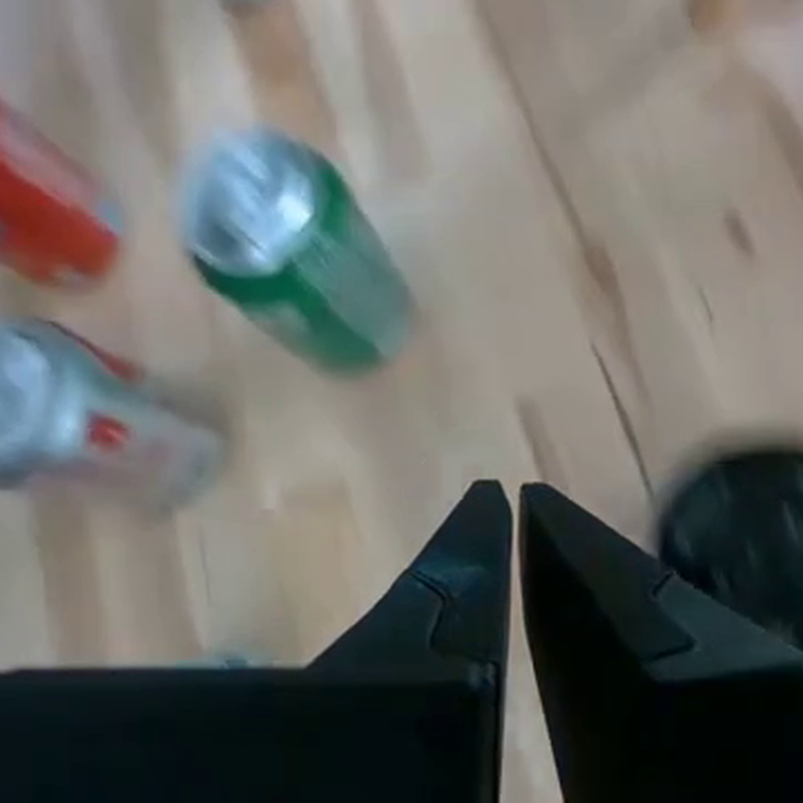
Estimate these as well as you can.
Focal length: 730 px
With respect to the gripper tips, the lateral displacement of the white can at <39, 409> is 157 millimetres to the left.
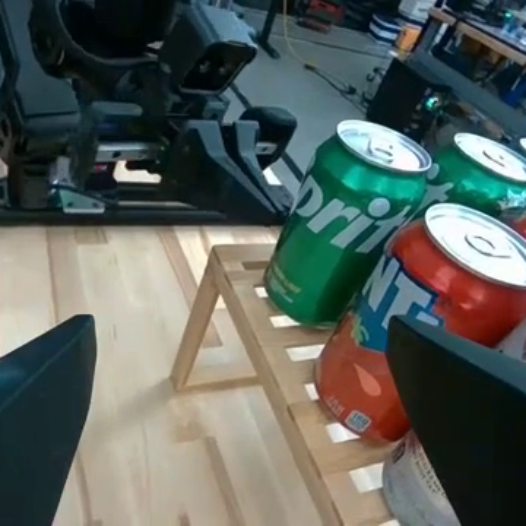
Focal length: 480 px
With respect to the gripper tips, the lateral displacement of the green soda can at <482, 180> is 152 millimetres to the right.
